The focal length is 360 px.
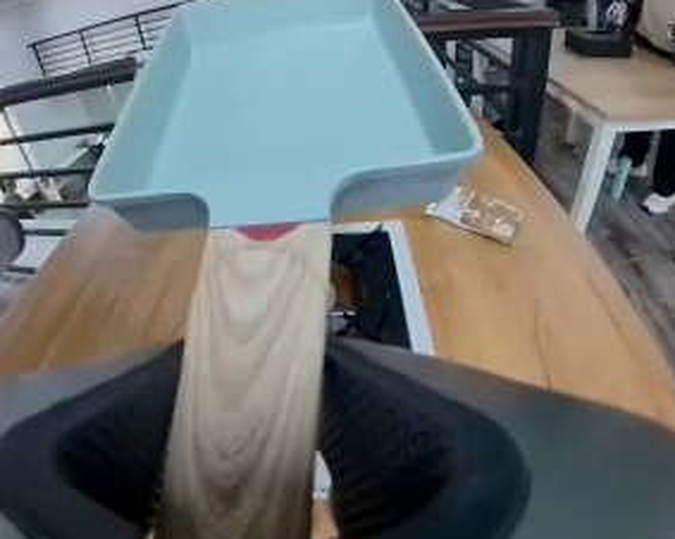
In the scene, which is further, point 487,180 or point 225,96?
point 487,180

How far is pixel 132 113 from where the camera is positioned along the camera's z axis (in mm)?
126

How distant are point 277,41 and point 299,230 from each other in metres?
0.141

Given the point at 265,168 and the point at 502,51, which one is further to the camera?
the point at 502,51

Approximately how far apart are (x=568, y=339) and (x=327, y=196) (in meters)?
0.472

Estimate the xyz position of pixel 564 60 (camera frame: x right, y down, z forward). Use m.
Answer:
(0.967, -0.768, 1.225)

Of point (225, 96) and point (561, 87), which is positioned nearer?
point (225, 96)

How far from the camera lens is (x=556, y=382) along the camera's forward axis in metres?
0.420

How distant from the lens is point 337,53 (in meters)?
0.172

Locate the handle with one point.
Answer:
(244,418)

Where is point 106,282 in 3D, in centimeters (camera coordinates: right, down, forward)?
(-39.0, 4.2, 55.4)

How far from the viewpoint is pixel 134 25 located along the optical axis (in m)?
4.789

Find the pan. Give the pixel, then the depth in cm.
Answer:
(292, 96), 15.8 cm

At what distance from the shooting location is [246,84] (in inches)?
6.43

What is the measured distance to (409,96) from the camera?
0.151 m

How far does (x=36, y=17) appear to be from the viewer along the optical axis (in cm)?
416.7

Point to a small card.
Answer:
(478,215)

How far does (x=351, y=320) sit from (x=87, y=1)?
24.721 feet

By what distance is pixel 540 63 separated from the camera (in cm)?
93.1

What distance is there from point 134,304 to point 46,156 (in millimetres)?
6408
